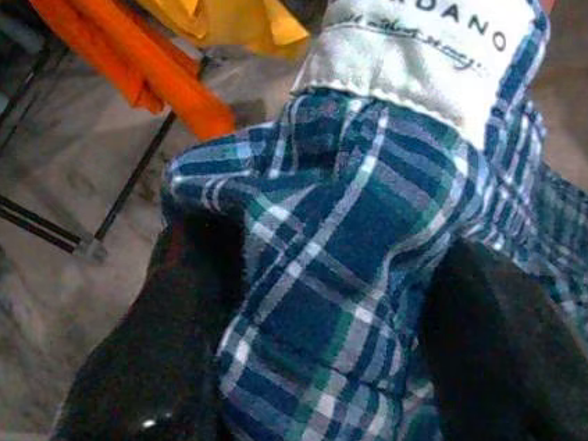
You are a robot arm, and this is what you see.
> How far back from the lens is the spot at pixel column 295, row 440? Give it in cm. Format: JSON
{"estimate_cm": 7.1}
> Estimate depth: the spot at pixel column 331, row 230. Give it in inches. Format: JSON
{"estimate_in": 3.0}
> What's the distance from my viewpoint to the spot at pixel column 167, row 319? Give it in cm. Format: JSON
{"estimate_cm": 6.5}
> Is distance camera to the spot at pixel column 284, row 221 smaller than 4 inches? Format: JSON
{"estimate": true}
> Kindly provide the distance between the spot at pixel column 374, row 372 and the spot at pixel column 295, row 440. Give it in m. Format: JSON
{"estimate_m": 0.014}
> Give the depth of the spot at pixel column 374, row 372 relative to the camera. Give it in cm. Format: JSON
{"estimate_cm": 7.6}
